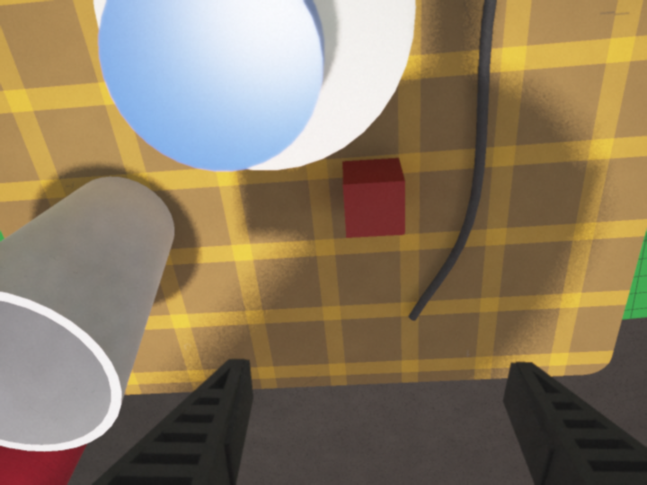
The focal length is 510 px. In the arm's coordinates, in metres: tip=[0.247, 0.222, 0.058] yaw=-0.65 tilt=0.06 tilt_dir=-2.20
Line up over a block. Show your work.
Block: pixel (374, 198)
Spot straight below the gripper: (363, 207)
Offset right in the image ≈ 0.004 m
Offset up in the image ≈ 0.004 m
Image right, in the arm's axes = (cos(yaw), sin(yaw)) = (cos(-0.65), sin(-0.65)) = (0.796, -0.605)
Image up, in the arm's axes = (-sin(yaw), cos(yaw)) = (0.605, 0.796)
Move = offset right · image right + offset up · image up = 0.004 · (0.796, -0.605) + 0.004 · (0.605, 0.796) = (0.006, 0.001) m
Target = tip + move = (0.247, 0.222) + (0.006, 0.001) = (0.253, 0.223) m
Length of the move = √(0.006² + 0.001²) = 0.006 m
Already lined up (within 0.02 m)? 0.006 < 0.02, so yes
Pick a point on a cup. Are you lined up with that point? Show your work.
Cup: pixel (88, 292)
Spot straight below the gripper: (363, 207)
Offset right in the image ≈ -0.087 m
Offset up in the image ≈ 0.000 m
Image right, in the arm's axes = (cos(yaw), sin(yaw)) = (cos(-0.65), sin(-0.65)) = (0.796, -0.605)
Image up, in the arm's axes = (-sin(yaw), cos(yaw)) = (0.605, 0.796)
Move = offset right · image right + offset up · image up = -0.087 · (0.796, -0.605) + 0.000 · (0.605, 0.796) = (-0.069, 0.053) m
Target = tip + move = (0.247, 0.222) + (-0.069, 0.053) = (0.178, 0.275) m
Length of the move = √((-0.069)² + 0.053²) = 0.087 m
Lined up (within 0.02 m)? 0.087 ≥ 0.02, so no
